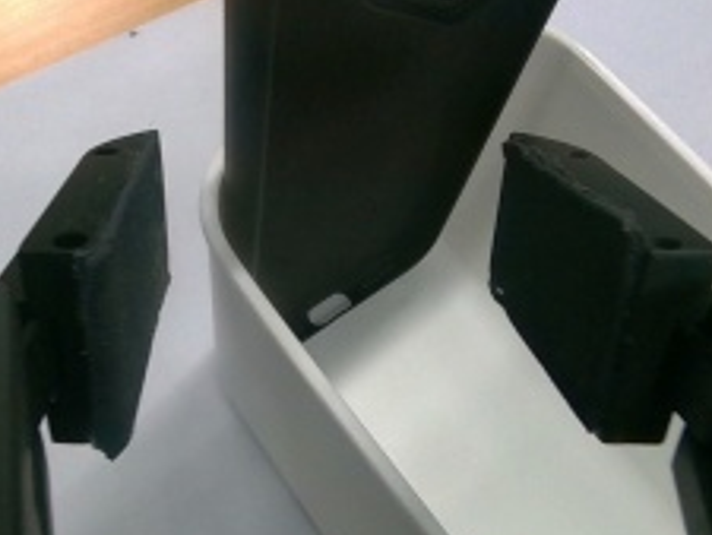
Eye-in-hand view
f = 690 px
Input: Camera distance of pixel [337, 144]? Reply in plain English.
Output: Approximately 13.9 cm.
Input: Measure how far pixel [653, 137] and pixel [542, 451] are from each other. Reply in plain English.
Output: About 10.2 cm apart.
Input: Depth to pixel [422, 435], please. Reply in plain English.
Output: That's 20.6 cm.
